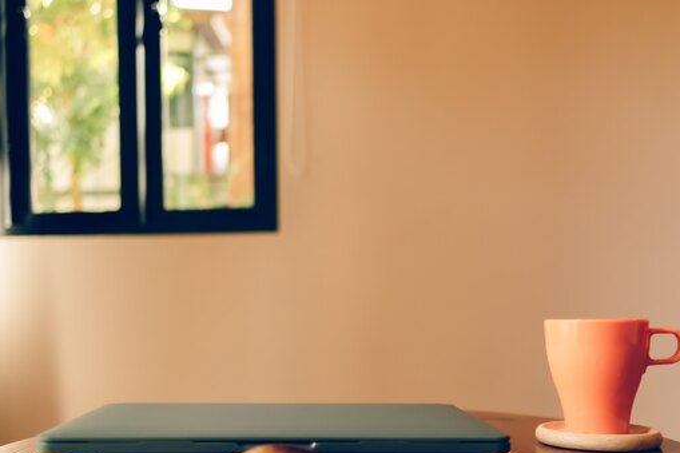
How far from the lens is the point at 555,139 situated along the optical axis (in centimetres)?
250

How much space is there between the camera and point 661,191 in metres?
2.50

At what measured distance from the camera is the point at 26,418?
2468 mm

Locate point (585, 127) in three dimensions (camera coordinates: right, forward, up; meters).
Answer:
(0.68, 2.50, 0.27)

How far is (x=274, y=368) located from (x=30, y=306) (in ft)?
2.28

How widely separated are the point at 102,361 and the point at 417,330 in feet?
2.84

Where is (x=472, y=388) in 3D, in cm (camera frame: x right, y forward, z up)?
(36, 247, -44)

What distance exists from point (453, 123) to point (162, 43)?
2.84ft

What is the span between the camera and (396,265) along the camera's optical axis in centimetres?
247

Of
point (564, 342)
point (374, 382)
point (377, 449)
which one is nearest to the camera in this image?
point (377, 449)

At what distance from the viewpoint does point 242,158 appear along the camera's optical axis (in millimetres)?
2618

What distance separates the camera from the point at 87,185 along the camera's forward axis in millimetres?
2619

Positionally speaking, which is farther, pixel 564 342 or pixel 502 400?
pixel 502 400

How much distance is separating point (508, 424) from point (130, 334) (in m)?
1.60

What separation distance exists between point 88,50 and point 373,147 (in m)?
0.88

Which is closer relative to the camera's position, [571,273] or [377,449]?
[377,449]

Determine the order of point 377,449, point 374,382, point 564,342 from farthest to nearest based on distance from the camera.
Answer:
point 374,382 > point 564,342 > point 377,449

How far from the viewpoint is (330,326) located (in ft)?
8.10

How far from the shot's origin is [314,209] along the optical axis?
8.15 ft

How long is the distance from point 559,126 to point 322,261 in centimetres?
75

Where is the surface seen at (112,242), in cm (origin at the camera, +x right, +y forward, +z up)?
(-63, 249, -4)

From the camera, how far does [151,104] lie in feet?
8.46
